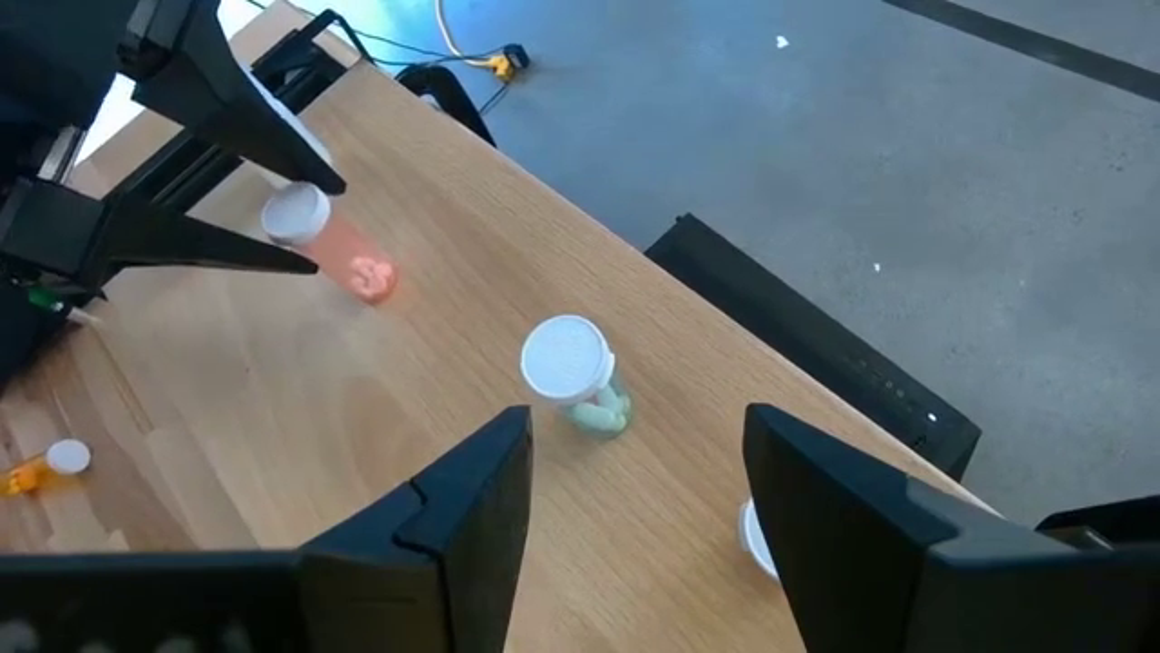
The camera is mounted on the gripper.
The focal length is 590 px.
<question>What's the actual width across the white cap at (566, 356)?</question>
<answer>2.6 cm</answer>
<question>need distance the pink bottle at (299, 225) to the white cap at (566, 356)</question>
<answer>15.5 cm</answer>
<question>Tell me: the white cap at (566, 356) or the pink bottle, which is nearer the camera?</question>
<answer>The white cap</answer>
